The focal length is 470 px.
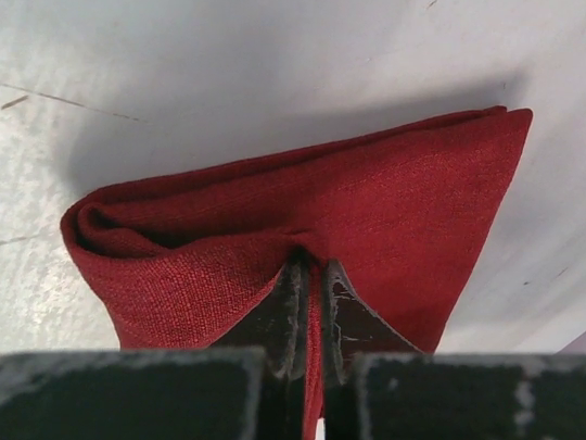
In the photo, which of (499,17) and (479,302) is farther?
(479,302)

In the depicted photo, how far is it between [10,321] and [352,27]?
0.490 feet

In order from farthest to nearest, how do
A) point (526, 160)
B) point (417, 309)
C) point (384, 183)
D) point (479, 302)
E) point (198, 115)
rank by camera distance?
point (479, 302)
point (417, 309)
point (526, 160)
point (384, 183)
point (198, 115)

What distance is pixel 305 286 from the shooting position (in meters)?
0.118

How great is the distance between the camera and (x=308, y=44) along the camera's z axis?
131 mm

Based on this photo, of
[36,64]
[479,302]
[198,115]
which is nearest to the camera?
[36,64]

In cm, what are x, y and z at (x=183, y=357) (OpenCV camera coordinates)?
(-0.8, 1.0, 3.5)

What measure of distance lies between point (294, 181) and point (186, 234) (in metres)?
0.039

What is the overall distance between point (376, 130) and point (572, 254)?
11.36 inches

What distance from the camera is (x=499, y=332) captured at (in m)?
0.449

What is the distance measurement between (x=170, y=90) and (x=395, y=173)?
84mm

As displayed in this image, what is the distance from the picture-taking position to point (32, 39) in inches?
4.12

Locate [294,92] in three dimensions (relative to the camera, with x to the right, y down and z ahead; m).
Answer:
(0.001, -0.039, 0.142)

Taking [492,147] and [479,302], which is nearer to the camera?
[492,147]

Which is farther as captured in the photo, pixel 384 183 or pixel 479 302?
pixel 479 302

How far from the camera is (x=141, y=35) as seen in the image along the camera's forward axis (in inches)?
4.42

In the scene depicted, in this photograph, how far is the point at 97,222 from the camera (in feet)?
0.449

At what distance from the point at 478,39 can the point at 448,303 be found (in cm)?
16.0

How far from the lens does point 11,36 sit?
10.3 centimetres

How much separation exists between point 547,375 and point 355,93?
13.1cm

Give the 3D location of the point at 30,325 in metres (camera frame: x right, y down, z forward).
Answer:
(-0.093, 0.038, 0.173)

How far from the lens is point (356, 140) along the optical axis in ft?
0.548

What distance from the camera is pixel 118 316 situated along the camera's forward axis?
0.142 metres
